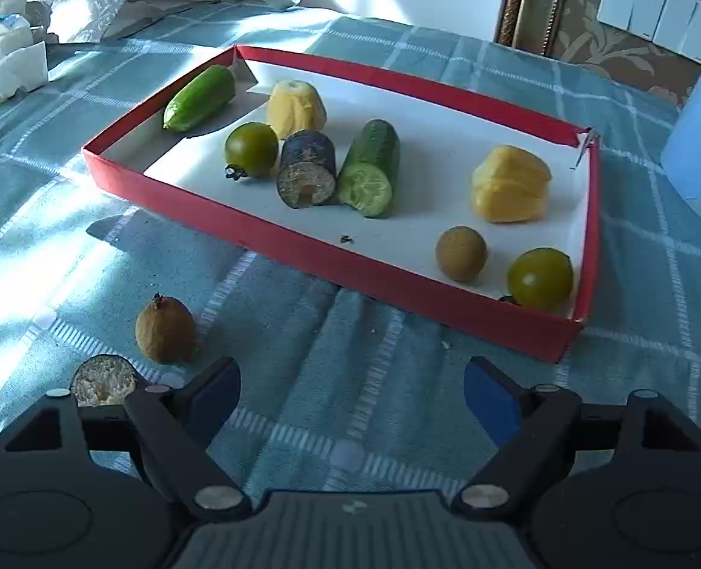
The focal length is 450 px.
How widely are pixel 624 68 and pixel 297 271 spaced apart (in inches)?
22.17

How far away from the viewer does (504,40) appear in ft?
1.71

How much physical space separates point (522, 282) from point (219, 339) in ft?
0.49

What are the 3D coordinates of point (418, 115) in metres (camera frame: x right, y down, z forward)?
(0.053, -0.131, 0.333)

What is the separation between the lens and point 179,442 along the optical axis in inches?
2.80

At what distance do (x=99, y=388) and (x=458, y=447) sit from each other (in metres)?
0.15

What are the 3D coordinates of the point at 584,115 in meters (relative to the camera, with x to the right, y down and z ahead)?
(0.229, -0.162, 0.377)

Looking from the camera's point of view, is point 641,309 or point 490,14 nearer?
point 641,309

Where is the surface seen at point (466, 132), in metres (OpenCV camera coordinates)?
(0.089, -0.116, 0.325)

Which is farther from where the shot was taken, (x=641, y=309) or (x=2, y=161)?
(x=2, y=161)

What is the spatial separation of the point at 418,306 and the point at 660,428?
5.94 inches

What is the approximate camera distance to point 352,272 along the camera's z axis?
0.721 ft

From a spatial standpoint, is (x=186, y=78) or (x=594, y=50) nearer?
(x=186, y=78)

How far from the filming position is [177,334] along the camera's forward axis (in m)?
0.19

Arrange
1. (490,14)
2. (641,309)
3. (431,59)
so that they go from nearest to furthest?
1. (641,309)
2. (431,59)
3. (490,14)

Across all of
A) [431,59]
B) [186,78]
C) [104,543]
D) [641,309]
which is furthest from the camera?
[431,59]

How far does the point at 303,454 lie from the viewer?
0.18m

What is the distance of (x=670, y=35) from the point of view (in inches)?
16.63

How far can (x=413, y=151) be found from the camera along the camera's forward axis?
12.18 inches

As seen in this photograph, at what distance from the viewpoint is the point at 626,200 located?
0.30 meters

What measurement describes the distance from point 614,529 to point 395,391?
0.516 ft

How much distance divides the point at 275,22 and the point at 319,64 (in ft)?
0.65

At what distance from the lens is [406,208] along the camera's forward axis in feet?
0.90
